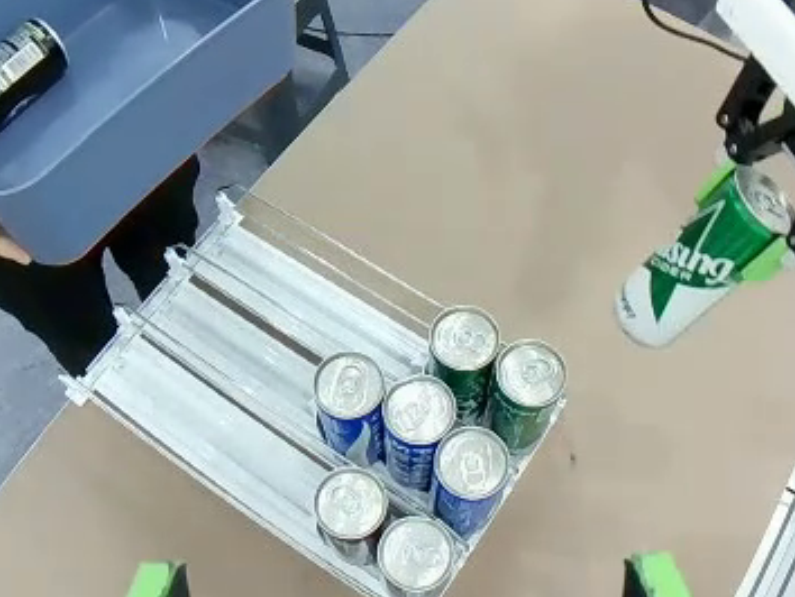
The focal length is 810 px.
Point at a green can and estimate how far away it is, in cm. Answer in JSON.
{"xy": [697, 259], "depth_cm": 46.2}
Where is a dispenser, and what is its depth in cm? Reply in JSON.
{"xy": [200, 380], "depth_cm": 70.8}
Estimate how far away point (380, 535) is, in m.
0.564
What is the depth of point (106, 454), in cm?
68.2
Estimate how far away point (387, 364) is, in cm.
71.7
